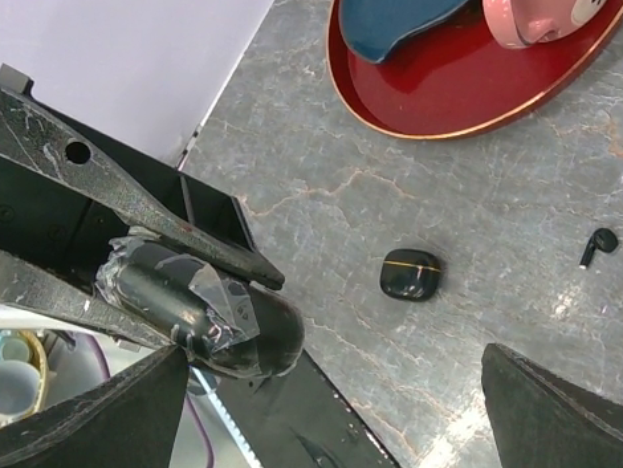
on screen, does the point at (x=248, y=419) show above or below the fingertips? below
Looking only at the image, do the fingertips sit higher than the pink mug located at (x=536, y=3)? no
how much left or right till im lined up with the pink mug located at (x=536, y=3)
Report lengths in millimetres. right 141
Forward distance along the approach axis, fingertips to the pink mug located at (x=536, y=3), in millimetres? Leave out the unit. 301
